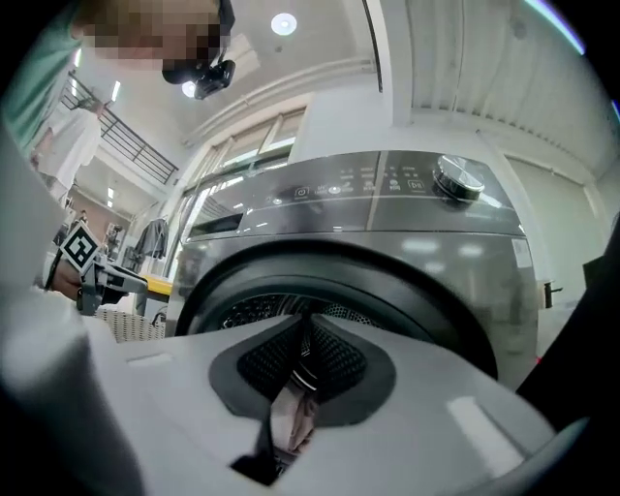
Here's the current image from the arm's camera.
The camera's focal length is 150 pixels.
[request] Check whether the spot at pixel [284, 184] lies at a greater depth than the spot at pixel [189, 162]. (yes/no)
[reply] no
